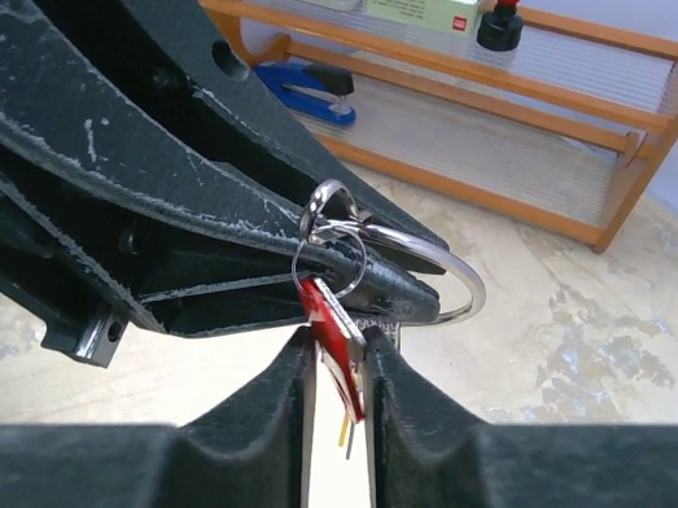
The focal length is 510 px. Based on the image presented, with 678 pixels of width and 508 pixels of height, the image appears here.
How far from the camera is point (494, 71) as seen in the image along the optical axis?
18.14 inches

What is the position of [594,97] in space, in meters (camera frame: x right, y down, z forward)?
(0.221, -0.135, 0.443)

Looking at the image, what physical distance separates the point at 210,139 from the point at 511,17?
0.456m

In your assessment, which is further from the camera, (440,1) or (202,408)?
(440,1)

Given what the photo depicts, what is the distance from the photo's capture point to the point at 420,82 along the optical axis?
0.702 m

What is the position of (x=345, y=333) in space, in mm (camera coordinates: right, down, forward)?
(2, 19, 123)

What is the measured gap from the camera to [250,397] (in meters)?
0.090

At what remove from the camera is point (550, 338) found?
1.525 ft

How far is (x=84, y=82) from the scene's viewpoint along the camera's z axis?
0.289 feet

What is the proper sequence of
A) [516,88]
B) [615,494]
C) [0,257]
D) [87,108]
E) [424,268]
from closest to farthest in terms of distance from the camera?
[615,494]
[87,108]
[0,257]
[424,268]
[516,88]

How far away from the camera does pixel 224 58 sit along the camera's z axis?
11.7 centimetres

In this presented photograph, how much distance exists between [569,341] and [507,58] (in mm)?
272

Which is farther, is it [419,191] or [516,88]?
[419,191]

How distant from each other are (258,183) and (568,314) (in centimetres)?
43.9

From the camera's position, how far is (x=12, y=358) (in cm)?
45.2

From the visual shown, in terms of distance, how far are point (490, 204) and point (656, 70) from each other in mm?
195

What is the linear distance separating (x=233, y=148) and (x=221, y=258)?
31 mm

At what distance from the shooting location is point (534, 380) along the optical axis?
43.8cm

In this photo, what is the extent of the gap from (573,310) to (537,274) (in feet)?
0.166

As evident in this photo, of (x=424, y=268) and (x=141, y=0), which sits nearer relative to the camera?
(x=141, y=0)

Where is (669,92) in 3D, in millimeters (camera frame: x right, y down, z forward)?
(295, -144, 455)

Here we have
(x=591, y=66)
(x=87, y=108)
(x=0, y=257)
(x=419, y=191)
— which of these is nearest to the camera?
(x=87, y=108)

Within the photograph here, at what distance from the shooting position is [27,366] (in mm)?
447
